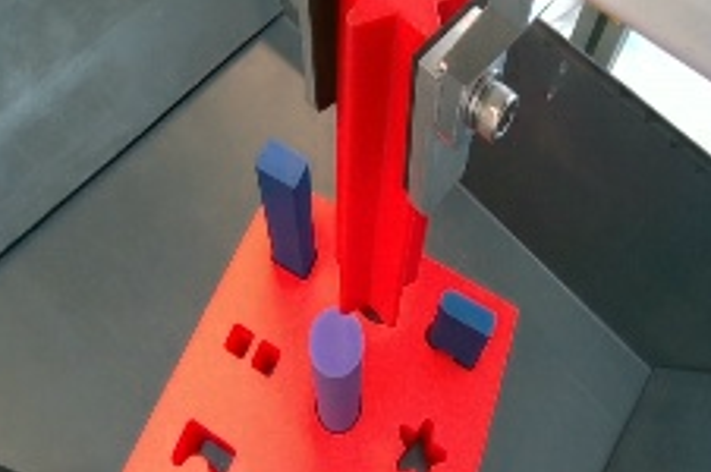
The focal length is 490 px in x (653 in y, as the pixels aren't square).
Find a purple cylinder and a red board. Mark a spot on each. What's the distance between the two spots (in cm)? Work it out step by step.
Purple cylinder: pixel (335, 338), depth ≈ 28.6 cm
Red board: pixel (243, 382), depth ≈ 37.6 cm
Difference across the image ≈ 8.5 cm
Depth difference = 37.6 - 28.6 = 9.0 cm
Total distance = √(difference across the image² + depth difference²) = √(8.5² + 9.0²) = 12.4 cm
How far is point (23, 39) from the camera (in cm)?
46.1
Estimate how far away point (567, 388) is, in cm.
43.0
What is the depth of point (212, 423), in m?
0.36
